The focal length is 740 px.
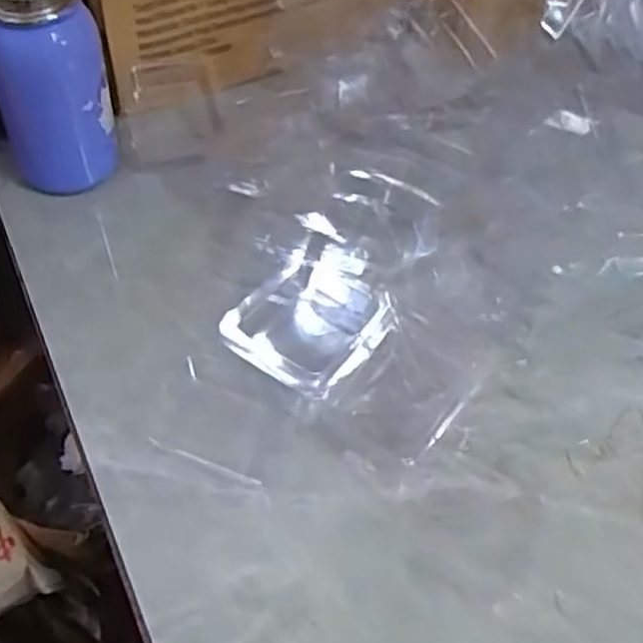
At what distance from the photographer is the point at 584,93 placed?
607 millimetres

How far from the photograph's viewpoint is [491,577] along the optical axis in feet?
1.247

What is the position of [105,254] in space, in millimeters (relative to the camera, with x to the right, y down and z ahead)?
(-151, -47, 510)

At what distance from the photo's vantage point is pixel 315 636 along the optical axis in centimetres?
35.6

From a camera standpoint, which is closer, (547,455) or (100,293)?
(547,455)

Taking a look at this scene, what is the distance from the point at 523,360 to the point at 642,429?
0.251 ft

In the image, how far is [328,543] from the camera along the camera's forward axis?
1.269ft

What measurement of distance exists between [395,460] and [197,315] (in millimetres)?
157

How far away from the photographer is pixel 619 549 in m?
0.398

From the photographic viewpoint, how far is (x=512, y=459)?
0.428m

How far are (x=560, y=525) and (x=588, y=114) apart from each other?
35.5 cm

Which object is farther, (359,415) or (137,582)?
(359,415)

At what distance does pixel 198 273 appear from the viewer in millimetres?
501

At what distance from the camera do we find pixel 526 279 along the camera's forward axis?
20.03 inches

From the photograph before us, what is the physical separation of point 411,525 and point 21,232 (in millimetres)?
336

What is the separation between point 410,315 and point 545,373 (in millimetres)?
90

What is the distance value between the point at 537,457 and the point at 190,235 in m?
0.271

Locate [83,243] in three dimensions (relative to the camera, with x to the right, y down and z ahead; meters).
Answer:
(-0.169, -0.056, 0.518)

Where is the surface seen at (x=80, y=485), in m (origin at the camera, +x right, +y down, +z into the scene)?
(-0.243, 0.165, 0.736)

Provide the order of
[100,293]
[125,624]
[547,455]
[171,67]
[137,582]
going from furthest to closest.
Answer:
[125,624] → [171,67] → [100,293] → [547,455] → [137,582]

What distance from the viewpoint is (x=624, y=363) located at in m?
0.481

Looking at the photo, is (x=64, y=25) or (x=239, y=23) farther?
(x=239, y=23)

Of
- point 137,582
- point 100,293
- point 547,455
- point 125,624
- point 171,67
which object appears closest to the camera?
point 137,582
